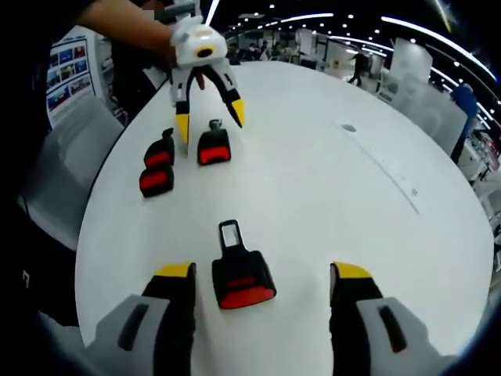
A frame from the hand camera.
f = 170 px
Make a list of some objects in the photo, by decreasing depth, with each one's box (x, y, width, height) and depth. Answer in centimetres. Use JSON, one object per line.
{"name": "black red seatbelt buckle", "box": [197, 120, 34, 45], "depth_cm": 22.3}
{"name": "black red seatbelt buckle", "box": [144, 128, 31, 40], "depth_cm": 22.0}
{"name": "black red seatbelt buckle", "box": [139, 163, 35, 34], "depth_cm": 19.0}
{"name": "black red seatbelt buckle", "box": [212, 220, 64, 89], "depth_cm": 11.5}

